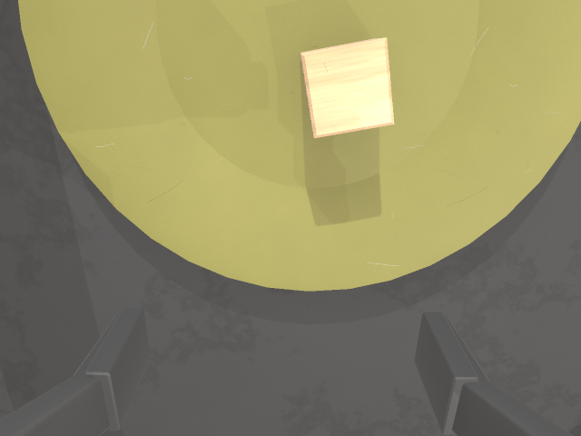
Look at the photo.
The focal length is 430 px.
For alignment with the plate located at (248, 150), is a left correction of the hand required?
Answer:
yes
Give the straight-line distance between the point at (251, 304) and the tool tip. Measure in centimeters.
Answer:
7.5 centimetres
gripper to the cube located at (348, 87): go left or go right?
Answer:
right
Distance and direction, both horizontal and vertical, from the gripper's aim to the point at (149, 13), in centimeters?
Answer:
5.1 centimetres left / 10.1 centimetres up
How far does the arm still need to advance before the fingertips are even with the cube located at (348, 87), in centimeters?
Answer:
3.5 centimetres
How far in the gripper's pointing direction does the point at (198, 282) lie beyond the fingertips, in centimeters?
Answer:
6.5 centimetres
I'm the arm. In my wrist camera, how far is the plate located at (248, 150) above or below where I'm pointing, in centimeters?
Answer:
4.8 centimetres up
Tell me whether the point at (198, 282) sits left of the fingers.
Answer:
yes
